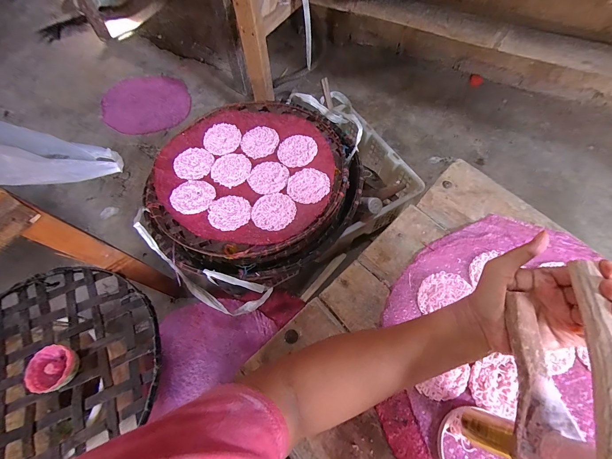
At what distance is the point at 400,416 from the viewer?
33.7 cm

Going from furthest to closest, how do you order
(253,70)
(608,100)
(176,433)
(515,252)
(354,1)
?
1. (608,100)
2. (253,70)
3. (354,1)
4. (515,252)
5. (176,433)

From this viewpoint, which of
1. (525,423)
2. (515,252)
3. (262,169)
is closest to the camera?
(525,423)

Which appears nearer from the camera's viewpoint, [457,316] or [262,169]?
[457,316]

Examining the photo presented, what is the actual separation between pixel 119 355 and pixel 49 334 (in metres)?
0.153

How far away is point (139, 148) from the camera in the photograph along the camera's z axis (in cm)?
100.7

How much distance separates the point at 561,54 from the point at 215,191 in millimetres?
795

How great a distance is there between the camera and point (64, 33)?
140.9cm

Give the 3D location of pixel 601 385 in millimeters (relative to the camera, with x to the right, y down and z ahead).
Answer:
(209, 110, 199)

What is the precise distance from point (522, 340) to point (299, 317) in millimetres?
250

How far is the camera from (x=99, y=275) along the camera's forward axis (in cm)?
50.5

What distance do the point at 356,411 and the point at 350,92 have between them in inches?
44.72

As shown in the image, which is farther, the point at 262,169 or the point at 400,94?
the point at 400,94

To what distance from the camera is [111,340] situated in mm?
459

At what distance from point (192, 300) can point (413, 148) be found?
85.1 centimetres

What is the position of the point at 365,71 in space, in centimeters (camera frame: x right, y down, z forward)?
(25.0, -66.2, 117.9)

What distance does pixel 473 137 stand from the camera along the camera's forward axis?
100.2 cm

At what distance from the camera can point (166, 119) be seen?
106.5cm

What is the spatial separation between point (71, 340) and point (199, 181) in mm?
344

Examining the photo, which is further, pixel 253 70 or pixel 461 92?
pixel 461 92

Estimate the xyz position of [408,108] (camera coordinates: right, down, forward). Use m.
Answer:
(0.395, -0.466, 1.082)

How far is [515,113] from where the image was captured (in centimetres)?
105.7

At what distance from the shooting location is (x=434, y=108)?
1083mm
